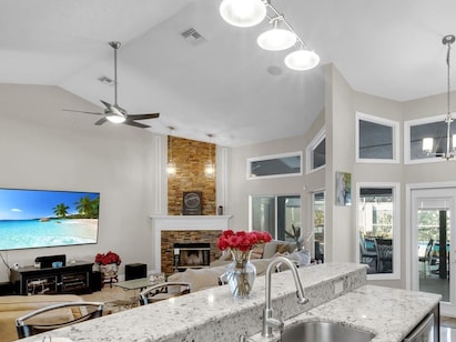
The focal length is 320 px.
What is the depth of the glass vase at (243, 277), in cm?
170.6
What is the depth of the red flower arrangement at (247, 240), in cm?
170.7
